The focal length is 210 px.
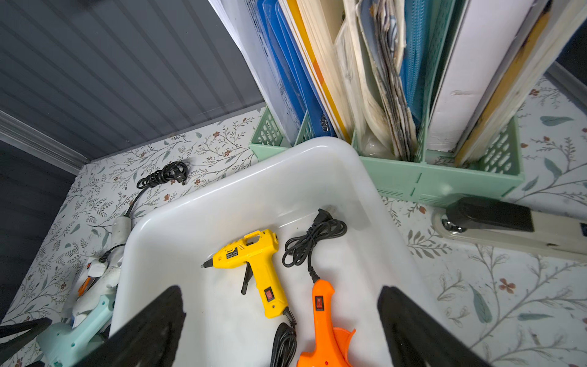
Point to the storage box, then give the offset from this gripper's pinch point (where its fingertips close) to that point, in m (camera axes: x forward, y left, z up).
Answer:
(222,190), offset (0.174, 0.082, 0.038)

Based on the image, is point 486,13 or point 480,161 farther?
point 480,161

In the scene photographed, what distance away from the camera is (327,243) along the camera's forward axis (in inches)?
12.27

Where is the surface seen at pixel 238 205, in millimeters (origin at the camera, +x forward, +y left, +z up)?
(293, 65, -33)

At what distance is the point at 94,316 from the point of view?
0.348 metres

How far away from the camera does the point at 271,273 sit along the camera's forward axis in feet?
0.966

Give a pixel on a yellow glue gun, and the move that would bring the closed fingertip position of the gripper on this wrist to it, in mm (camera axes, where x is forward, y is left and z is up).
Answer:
(254, 257), offset (213, 46, -58)

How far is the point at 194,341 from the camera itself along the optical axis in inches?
11.49

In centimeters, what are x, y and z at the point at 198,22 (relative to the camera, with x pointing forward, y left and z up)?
(41.1, 17.1, 29.5)

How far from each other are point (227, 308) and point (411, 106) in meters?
0.384

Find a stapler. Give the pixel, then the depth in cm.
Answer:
(508, 225), 21.4 cm

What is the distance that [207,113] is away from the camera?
593 mm

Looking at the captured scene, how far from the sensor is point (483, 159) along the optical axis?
27.9 cm

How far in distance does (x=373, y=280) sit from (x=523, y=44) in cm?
25.6

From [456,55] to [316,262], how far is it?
27.8cm

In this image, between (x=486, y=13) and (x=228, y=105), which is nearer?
(x=486, y=13)

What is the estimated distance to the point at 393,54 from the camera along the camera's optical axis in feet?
0.629

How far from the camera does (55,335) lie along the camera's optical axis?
33.6 centimetres

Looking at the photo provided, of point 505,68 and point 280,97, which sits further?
point 280,97

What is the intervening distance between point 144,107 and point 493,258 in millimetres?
764
